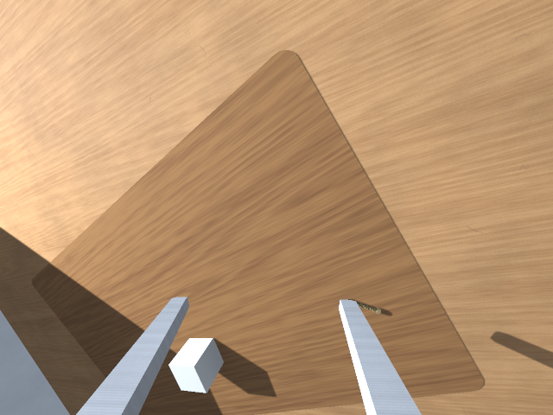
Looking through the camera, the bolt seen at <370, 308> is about 166 mm away.
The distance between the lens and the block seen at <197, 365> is 207 mm.
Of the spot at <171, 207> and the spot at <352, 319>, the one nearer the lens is the spot at <352, 319>.
